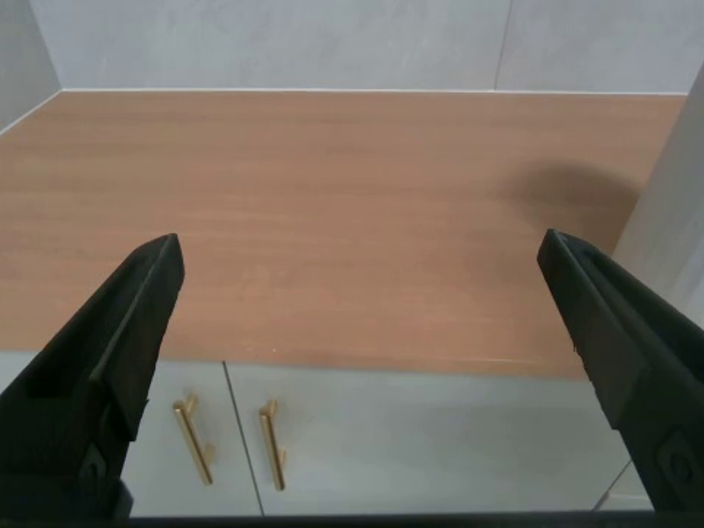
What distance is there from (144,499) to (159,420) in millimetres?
227

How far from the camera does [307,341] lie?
15.46 inches

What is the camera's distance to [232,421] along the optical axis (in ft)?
1.570

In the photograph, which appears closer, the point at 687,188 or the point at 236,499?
the point at 687,188

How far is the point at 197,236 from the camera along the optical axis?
50.5 centimetres

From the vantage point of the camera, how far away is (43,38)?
81.3cm

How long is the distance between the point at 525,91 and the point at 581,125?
15.6cm

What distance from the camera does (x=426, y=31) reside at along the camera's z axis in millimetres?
809

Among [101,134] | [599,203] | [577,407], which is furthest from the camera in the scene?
[101,134]

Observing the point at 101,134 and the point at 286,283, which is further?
the point at 101,134

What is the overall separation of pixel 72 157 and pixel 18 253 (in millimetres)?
227

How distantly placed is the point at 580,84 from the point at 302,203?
60.5cm

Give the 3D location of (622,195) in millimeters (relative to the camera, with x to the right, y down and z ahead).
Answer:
(329, -83, 588)

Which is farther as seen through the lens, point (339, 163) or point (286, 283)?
point (339, 163)

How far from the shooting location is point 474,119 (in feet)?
2.561

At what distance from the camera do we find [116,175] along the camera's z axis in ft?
2.006

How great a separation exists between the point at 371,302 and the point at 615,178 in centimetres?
40.3

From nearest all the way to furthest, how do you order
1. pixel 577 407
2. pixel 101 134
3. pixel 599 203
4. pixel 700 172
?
pixel 700 172 < pixel 577 407 < pixel 599 203 < pixel 101 134

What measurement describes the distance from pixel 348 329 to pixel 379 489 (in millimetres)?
287

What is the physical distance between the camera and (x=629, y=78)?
2.806 ft

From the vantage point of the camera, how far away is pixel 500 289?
1.484ft

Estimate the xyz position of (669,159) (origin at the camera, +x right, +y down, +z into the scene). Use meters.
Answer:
(0.259, -0.086, 0.396)

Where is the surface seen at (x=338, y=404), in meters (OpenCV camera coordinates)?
(-0.013, 0.134, 0.451)
